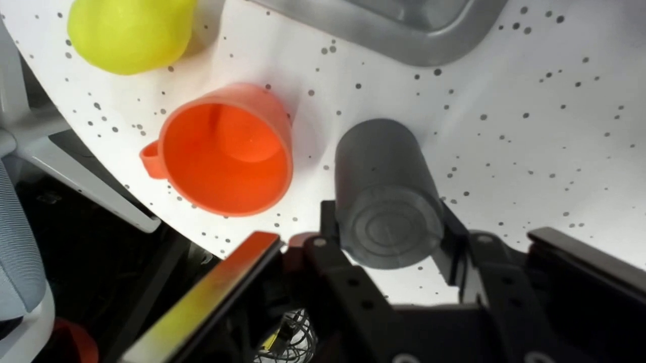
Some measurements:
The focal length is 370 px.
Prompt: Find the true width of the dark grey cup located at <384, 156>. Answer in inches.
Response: roughly 1.6 in

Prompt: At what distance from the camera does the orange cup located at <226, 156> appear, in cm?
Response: roughly 19.5 cm

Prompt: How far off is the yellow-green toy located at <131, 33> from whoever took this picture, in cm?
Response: roughly 13.9 cm

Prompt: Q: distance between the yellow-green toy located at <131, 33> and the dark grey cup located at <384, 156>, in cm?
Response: roughly 10.9 cm

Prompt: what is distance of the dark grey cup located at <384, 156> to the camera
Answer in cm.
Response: roughly 15.5 cm

